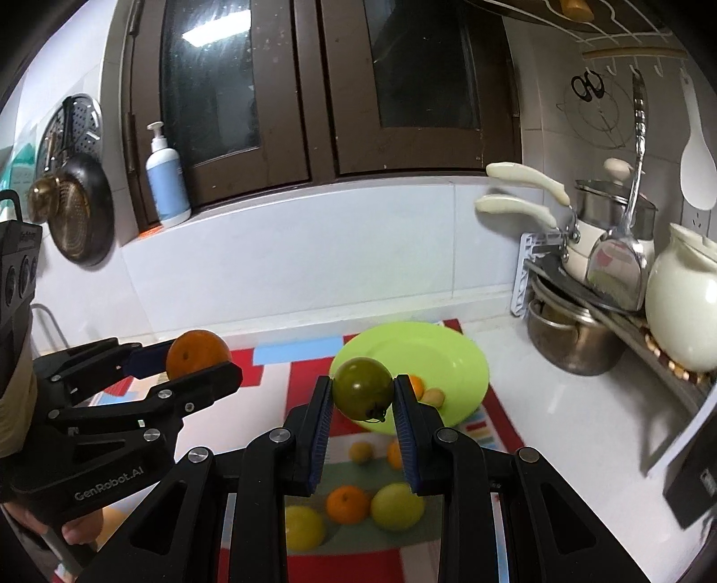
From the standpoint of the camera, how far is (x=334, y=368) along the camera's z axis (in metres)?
0.39

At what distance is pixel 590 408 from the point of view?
0.887 ft

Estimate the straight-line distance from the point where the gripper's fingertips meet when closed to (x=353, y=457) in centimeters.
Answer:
18.7

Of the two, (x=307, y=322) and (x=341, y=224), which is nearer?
(x=341, y=224)

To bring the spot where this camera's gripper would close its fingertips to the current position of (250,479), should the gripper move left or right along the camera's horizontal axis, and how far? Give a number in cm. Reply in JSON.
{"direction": "left", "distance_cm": 3.0}

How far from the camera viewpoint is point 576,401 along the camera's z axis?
0.29 m

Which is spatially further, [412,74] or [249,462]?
[412,74]

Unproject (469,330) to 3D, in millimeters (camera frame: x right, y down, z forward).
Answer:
(191, 40, 466)

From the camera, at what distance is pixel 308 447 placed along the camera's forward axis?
0.07 meters

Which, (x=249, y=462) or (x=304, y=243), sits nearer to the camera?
(x=249, y=462)

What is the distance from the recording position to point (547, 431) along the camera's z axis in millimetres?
264

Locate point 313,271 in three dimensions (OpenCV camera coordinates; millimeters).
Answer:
(-78, -58, 429)

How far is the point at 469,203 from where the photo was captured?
0.40m

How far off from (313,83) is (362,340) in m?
0.44

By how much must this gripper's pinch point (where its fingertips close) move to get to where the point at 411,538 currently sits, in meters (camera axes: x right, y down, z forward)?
(0.045, 0.181, 0.061)

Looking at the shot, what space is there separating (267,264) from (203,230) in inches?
4.84

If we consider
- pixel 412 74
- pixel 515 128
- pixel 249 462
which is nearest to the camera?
pixel 249 462

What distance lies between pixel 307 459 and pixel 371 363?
0.05 m

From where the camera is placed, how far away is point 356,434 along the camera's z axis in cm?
31.1

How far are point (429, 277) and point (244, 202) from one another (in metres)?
0.33

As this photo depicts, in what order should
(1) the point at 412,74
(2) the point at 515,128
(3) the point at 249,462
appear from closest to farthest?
(3) the point at 249,462
(1) the point at 412,74
(2) the point at 515,128

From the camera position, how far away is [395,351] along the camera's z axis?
42.6cm

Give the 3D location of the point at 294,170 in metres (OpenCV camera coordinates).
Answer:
(-0.113, -0.228, 0.407)

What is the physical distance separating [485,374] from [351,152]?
39.5cm

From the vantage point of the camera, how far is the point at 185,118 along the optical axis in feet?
1.08

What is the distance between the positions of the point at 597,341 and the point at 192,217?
659 millimetres

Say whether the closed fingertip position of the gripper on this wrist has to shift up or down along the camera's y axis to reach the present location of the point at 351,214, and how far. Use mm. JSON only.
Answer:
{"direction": "up", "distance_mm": 175}
